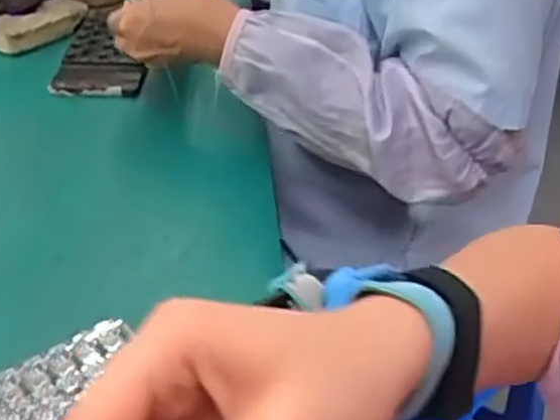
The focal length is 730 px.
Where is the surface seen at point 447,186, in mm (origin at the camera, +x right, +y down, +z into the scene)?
(125, -16, 558)

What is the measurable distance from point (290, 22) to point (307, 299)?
1.135ft

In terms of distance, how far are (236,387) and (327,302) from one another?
0.074 m

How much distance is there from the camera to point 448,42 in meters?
0.524

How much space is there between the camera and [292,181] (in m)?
0.707

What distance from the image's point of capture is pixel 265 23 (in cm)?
56.6

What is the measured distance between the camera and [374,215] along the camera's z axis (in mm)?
686

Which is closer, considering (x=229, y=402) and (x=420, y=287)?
(x=229, y=402)

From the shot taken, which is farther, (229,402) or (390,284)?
(390,284)

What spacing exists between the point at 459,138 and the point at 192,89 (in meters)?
0.219

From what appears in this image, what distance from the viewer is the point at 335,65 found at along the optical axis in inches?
22.40

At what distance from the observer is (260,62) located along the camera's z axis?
55.8 centimetres

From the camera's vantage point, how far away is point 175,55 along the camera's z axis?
596 millimetres

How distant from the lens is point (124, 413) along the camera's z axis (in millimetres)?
189

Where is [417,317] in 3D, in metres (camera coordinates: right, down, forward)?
(0.046, 0.036, 0.244)

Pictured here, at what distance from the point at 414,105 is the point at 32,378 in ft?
1.053

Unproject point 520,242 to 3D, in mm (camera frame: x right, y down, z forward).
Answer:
(118, 17, 366)

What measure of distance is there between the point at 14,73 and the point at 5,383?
411 mm

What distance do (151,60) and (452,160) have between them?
25.7 cm

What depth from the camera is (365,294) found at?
257mm
